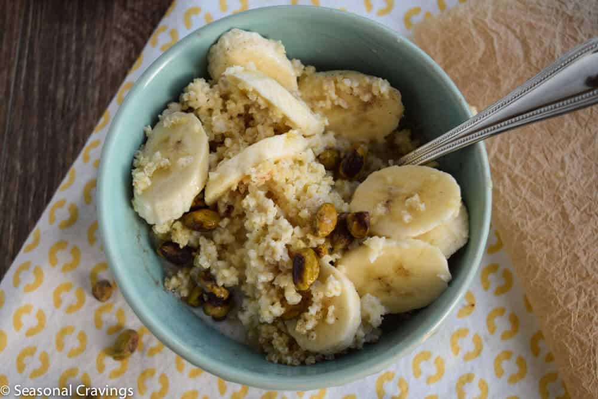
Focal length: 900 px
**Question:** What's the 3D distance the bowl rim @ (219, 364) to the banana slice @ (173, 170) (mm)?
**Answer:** 68 millimetres.

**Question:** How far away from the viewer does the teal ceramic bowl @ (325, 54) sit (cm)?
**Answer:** 33.2 centimetres.

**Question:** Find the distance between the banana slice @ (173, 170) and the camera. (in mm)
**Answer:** 309 millimetres.

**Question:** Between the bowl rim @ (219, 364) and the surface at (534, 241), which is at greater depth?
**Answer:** The surface at (534, 241).

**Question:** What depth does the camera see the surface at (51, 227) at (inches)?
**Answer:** 14.6 inches.

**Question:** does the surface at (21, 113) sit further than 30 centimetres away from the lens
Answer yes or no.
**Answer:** Yes.

